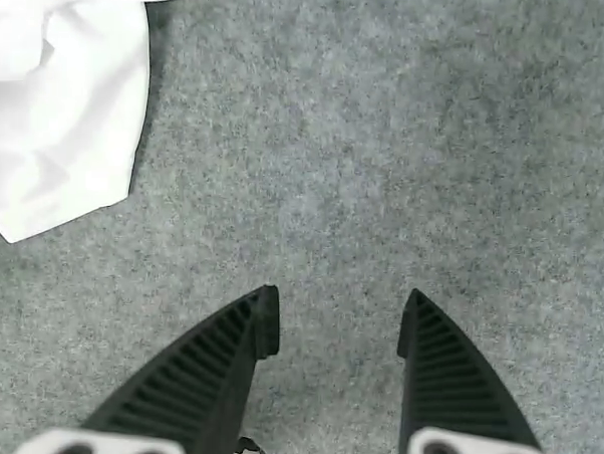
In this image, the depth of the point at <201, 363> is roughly 10 cm.
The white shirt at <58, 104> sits 23 cm from the camera.
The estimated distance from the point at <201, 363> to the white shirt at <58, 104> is 19 cm.
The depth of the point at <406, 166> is 25 cm.
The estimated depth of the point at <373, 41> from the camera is 23 cm.
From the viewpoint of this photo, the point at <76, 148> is 23 cm away.
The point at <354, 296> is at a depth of 26 cm.
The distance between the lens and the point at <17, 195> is 24 cm.
